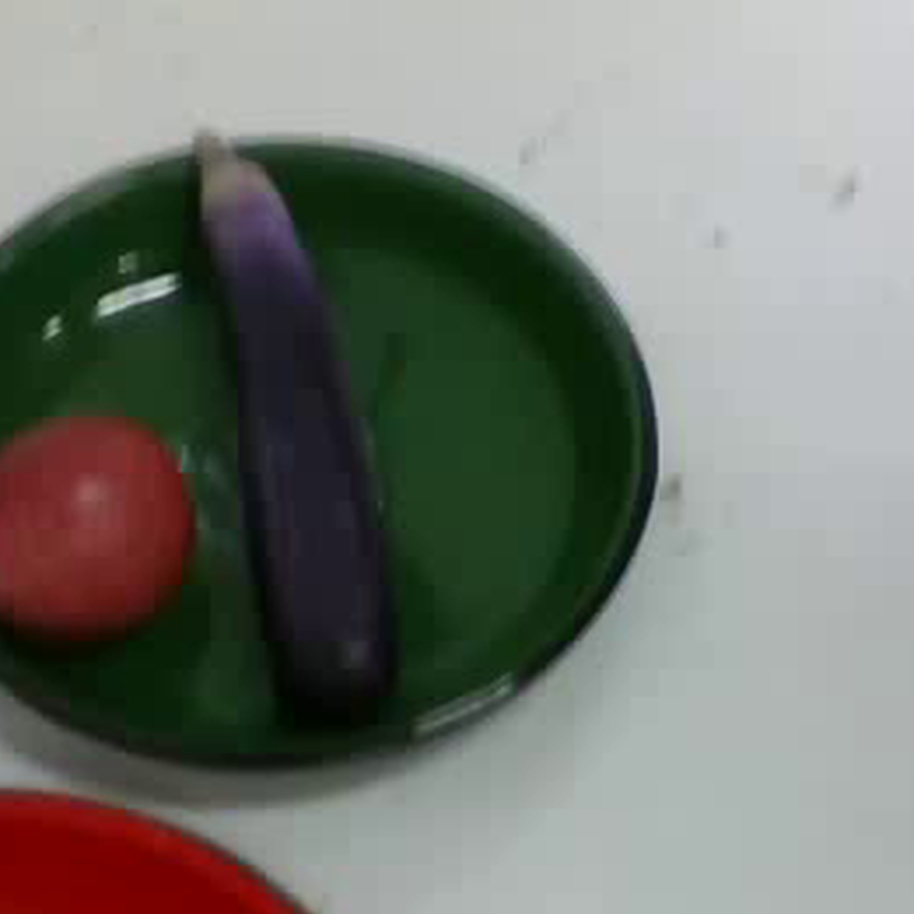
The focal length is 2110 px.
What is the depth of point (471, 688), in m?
0.579
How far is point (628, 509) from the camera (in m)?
0.597
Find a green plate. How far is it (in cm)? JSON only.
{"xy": [485, 348], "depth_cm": 64.5}
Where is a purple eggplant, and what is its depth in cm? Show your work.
Position in the image: (306, 471)
Endpoints: (244, 433), (358, 414)
Span in pixels = √((358 - 244)² + (433 - 414)²) = 116 px
Actual span ≈ 3.3 cm
Distance from the camera = focal length × actual span / span in pixels = 2110 × 3.3 / 116 = 60.0 cm
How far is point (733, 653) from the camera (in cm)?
60.0
